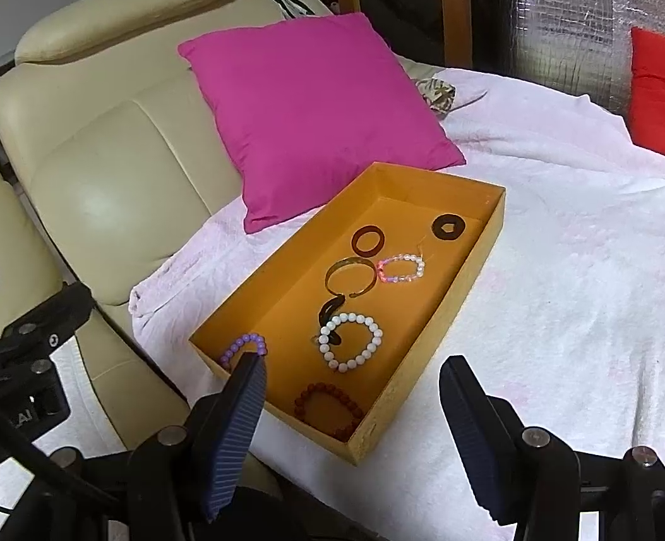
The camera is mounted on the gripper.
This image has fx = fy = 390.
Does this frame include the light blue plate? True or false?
False.
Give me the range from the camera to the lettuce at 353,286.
No lettuce visible.
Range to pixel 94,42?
Roughly 52.8 cm.
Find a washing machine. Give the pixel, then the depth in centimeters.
Not in the image.
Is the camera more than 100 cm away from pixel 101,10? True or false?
False.
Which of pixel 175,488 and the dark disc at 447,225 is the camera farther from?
The dark disc at 447,225.
